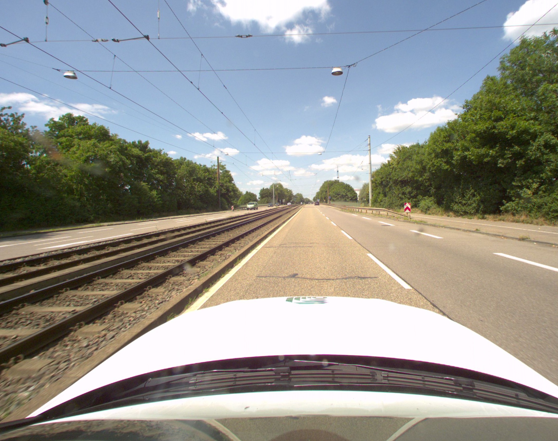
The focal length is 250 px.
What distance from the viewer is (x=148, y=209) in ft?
118

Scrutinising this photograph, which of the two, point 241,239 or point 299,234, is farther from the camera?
point 299,234

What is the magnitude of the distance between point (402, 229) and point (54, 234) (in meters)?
21.5

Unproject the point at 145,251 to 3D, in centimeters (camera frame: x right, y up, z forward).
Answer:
(-401, -90, 827)

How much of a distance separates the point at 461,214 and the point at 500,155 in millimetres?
5532

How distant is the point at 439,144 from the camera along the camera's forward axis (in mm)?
18563

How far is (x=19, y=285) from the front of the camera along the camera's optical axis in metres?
4.94

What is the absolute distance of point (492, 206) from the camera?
49.1 feet

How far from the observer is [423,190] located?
25789mm

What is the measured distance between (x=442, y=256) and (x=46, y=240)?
58.2 feet

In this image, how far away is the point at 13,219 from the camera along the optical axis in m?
22.7

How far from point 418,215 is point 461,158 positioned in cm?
663

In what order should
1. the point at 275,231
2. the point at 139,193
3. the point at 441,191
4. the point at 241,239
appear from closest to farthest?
the point at 241,239, the point at 275,231, the point at 441,191, the point at 139,193

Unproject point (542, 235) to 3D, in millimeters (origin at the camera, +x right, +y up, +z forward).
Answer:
(10221, -580, 8924)

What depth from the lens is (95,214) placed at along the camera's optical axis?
95.8ft

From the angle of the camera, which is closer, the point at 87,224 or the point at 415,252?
the point at 415,252

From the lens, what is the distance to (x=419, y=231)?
39.6 ft

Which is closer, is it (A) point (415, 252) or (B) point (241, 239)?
(A) point (415, 252)

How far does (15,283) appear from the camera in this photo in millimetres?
5091

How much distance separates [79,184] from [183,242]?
87.0 feet

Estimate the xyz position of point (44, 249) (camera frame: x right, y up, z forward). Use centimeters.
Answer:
(-859, -101, 1038)

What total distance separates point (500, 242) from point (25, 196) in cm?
3335

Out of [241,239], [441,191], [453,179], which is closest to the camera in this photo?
[241,239]
